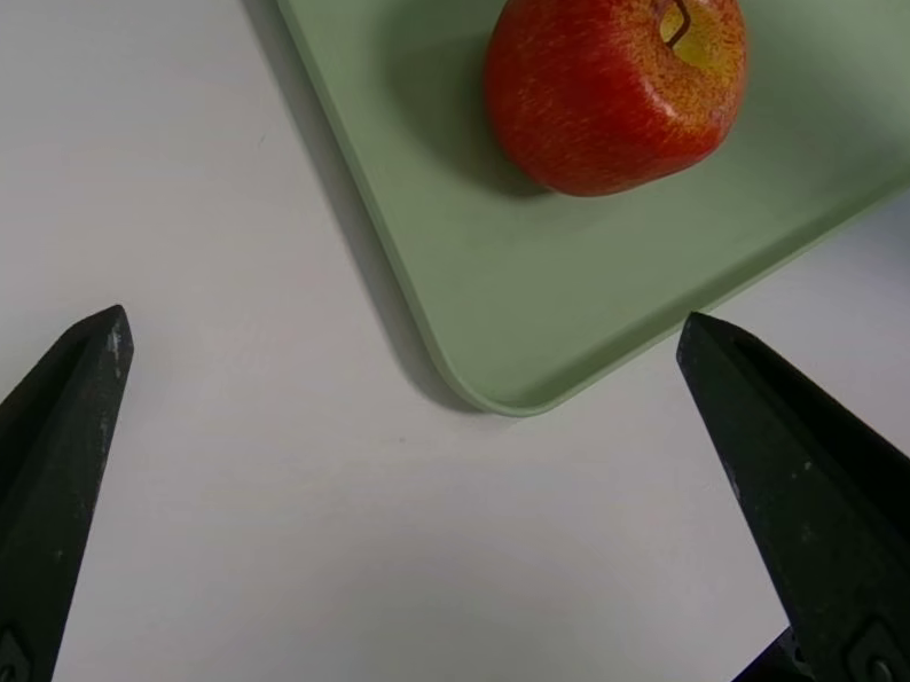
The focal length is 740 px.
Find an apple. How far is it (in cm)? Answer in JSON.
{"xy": [619, 51], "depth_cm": 20.4}
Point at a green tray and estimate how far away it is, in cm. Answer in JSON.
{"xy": [552, 280], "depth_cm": 27.1}
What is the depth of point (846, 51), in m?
0.36
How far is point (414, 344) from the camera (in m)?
0.25
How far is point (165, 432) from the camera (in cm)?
21.4
